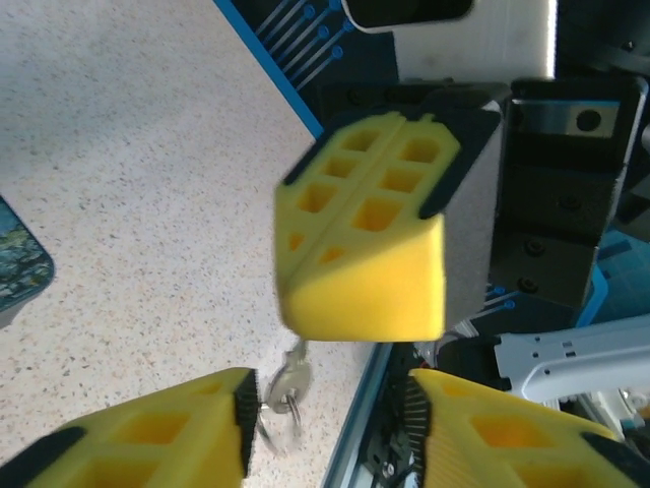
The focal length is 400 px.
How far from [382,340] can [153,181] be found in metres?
0.340

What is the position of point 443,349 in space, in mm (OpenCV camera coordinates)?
(133, 118, 442)

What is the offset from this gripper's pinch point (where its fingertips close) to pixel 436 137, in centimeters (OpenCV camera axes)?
(2.7, -6.1, 0.8)

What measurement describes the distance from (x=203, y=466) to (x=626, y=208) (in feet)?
0.692

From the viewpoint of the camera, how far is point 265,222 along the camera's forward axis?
46.6 cm

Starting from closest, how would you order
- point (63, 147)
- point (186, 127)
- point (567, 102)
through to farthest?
point (567, 102) → point (63, 147) → point (186, 127)

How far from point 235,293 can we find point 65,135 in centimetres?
19.9

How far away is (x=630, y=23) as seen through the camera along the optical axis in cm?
14.3

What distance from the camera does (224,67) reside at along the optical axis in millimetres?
539

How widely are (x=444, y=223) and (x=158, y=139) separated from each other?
383 mm

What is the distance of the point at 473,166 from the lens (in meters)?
0.090

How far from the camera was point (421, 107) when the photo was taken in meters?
0.113

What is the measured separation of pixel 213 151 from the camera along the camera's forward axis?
1.484 ft

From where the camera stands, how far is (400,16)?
0.386 ft

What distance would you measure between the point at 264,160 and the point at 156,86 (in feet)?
0.491

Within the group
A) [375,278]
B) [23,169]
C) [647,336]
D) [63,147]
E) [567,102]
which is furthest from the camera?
[647,336]

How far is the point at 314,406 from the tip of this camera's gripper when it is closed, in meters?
0.332

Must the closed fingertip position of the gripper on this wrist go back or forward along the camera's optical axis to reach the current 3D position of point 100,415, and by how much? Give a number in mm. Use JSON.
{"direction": "back", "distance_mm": 25}

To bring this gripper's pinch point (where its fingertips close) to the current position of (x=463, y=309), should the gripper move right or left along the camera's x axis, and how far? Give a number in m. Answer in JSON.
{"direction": "right", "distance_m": 0.036}

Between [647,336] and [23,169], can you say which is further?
[647,336]

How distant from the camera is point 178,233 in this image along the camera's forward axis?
36.9 centimetres

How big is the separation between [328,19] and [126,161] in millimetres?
413

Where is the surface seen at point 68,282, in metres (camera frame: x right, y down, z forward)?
(-0.184, 0.028, 0.282)

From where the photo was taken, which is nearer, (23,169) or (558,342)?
(23,169)

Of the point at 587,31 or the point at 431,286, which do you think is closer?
the point at 431,286

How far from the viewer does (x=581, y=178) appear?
11.2cm

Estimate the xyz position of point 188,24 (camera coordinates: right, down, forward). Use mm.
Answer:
(-181, -289, 518)
